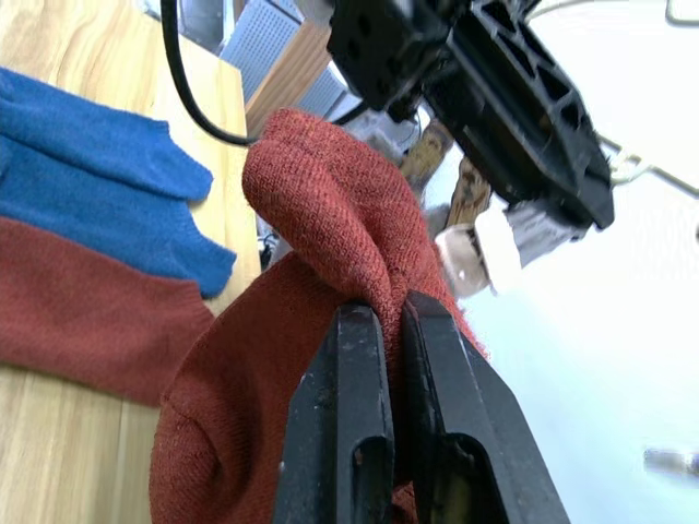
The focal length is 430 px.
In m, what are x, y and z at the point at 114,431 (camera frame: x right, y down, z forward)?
(-0.124, 0.091, 0.222)

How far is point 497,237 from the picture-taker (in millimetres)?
127

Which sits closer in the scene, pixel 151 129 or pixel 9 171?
pixel 9 171

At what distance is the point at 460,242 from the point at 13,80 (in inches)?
13.53

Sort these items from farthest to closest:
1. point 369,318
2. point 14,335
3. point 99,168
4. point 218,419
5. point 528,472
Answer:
point 99,168 > point 14,335 > point 218,419 > point 369,318 > point 528,472

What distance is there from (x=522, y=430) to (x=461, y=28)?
112mm

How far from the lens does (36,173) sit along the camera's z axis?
0.919 feet

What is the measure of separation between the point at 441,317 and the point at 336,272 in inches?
1.00

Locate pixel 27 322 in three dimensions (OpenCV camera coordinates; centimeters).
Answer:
(-16.6, 3.3, 21.6)

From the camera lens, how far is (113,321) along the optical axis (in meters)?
0.24

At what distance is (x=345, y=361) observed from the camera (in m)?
0.07

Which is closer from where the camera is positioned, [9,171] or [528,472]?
[528,472]

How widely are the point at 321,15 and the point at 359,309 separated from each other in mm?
131

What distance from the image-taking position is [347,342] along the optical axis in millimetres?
72

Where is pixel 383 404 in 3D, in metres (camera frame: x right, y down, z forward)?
(0.005, 0.021, 0.061)

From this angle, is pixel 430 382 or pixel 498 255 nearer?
pixel 430 382

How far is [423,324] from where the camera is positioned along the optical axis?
7.7 centimetres

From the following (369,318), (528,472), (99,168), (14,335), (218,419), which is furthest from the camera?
(99,168)

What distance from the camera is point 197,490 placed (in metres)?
0.12

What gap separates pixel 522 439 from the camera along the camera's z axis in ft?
0.20

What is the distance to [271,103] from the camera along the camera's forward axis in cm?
53.1

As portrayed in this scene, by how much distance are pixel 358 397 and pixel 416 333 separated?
1.9 cm

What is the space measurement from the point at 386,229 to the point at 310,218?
2.1 cm
